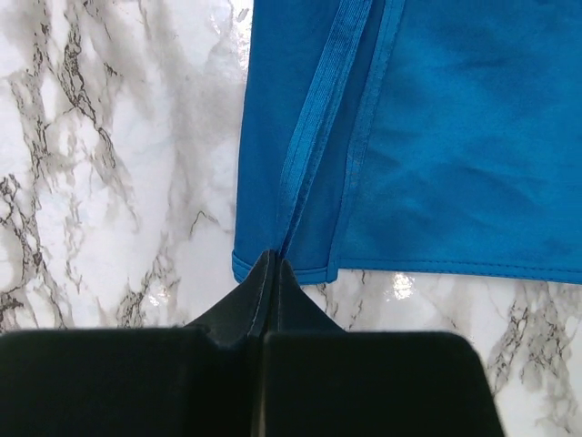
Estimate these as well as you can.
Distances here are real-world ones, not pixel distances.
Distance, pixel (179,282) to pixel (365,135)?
approx. 12.9 centimetres
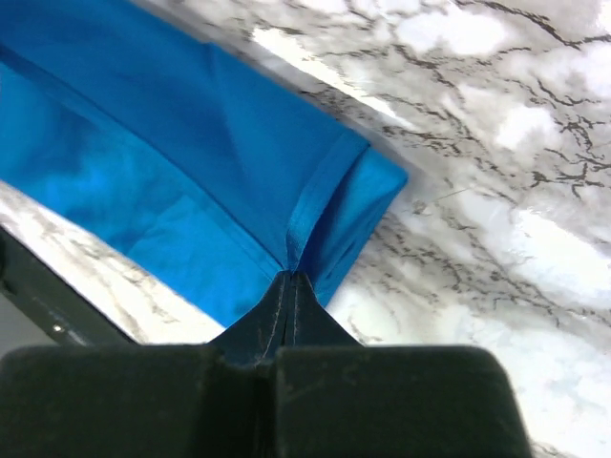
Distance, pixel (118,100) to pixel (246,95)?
approx. 7.9 centimetres
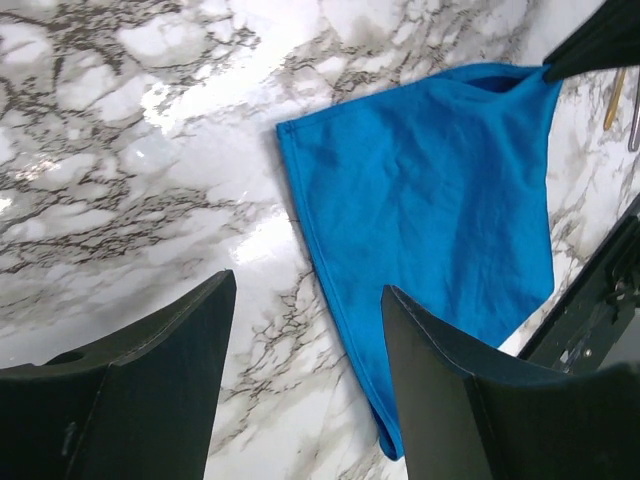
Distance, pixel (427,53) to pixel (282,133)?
approx. 13.7 centimetres
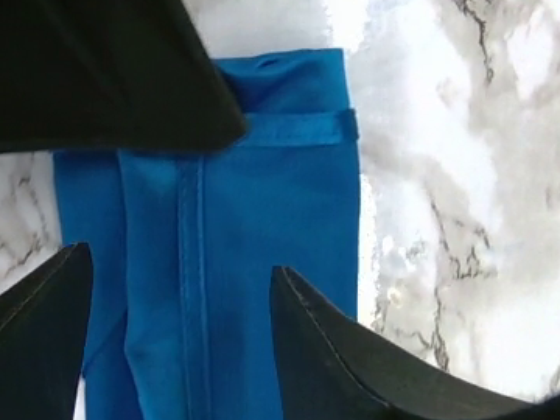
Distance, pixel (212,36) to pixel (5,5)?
approx. 8.1 centimetres
